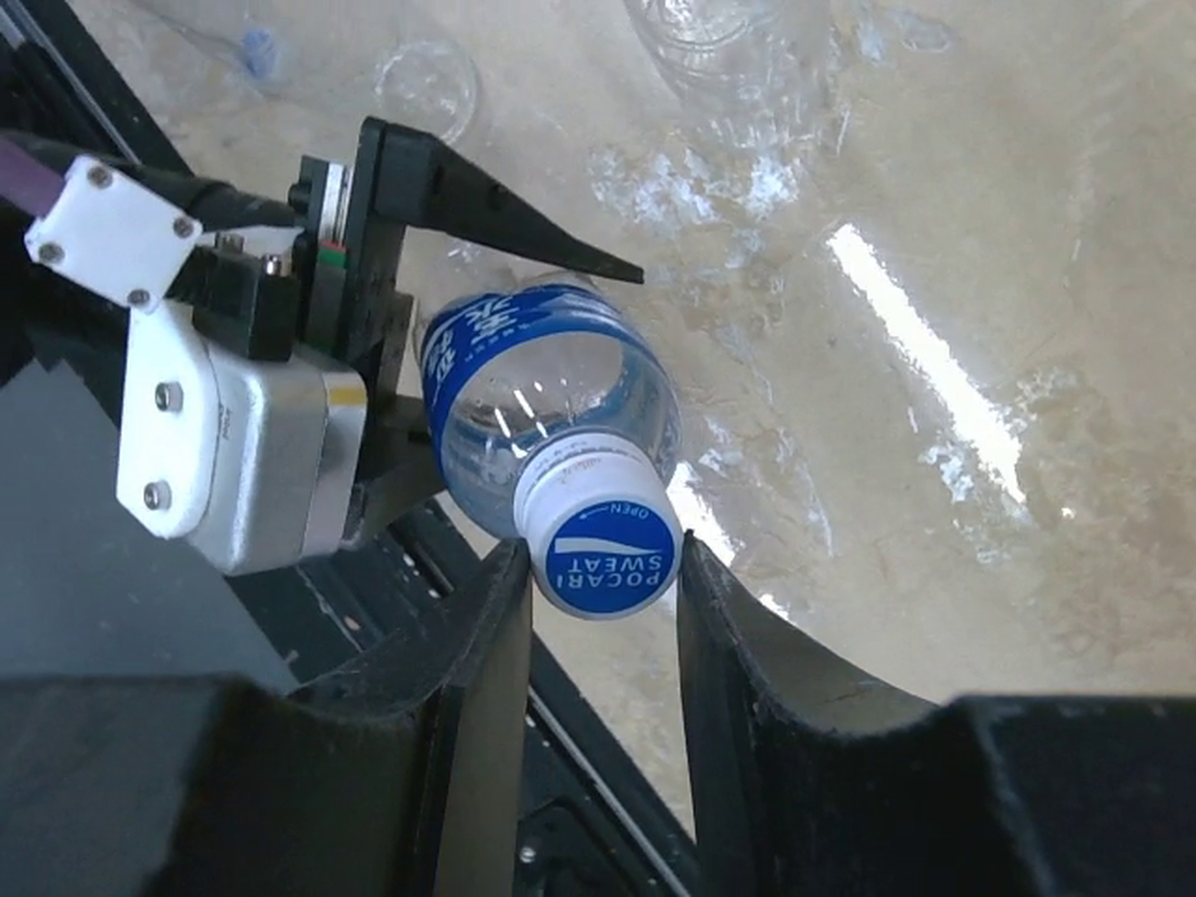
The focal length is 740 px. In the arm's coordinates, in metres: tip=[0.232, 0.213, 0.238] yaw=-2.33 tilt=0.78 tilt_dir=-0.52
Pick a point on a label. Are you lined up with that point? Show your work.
Label: at (612, 555)
Spot straight below the gripper: (606, 548)
Error right in the picture: about 0.004 m
Error up in the picture: about 0.003 m
Picture right, in the arm's axes = (cos(yaw), sin(yaw)) = (cos(-2.33), sin(-2.33)) = (-0.688, -0.725)
Picture up, in the arm's axes = (-sin(yaw), cos(yaw)) = (0.725, -0.688)
Move = error right * picture right + error up * picture up = 0.004 * (-0.688, -0.725) + 0.003 * (0.725, -0.688) = (-0.001, -0.005) m
New position = tip + move = (0.232, 0.213) + (-0.001, -0.005) = (0.231, 0.208) m
Distance to move = sqrt((-0.001)^2 + (-0.005)^2) = 0.005 m
Lined up (within 0.02 m)? 0.005 < 0.02, so yes
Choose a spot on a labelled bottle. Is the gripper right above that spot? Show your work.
Labelled bottle: at (542, 382)
Spot straight below the gripper: (606, 548)
Error right in the picture: about -0.020 m
Error up in the picture: about 0.033 m
Picture right, in the arm's axes = (cos(yaw), sin(yaw)) = (cos(-2.33), sin(-2.33)) = (-0.688, -0.725)
Picture up, in the arm's axes = (-sin(yaw), cos(yaw)) = (0.725, -0.688)
Move = error right * picture right + error up * picture up = -0.020 * (-0.688, -0.725) + 0.033 * (0.725, -0.688) = (0.038, -0.008) m
New position = tip + move = (0.232, 0.213) + (0.038, -0.008) = (0.270, 0.205) m
Distance to move = sqrt(0.038^2 + (-0.008)^2) = 0.039 m
Lined up (within 0.02 m)? 0.039 >= 0.02, so no
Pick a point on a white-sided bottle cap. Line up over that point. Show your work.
White-sided bottle cap: at (595, 518)
Spot straight below the gripper: (606, 548)
Error right in the picture: about 0.002 m
Error up in the picture: about 0.010 m
Picture right, in the arm's axes = (cos(yaw), sin(yaw)) = (cos(-2.33), sin(-2.33)) = (-0.688, -0.725)
Picture up, in the arm's axes = (-sin(yaw), cos(yaw)) = (0.725, -0.688)
Move = error right * picture right + error up * picture up = 0.002 * (-0.688, -0.725) + 0.010 * (0.725, -0.688) = (0.006, -0.008) m
New position = tip + move = (0.232, 0.213) + (0.006, -0.008) = (0.238, 0.205) m
Distance to move = sqrt(0.006^2 + (-0.008)^2) = 0.010 m
Already lined up (within 0.02 m)? 0.010 < 0.02, so yes
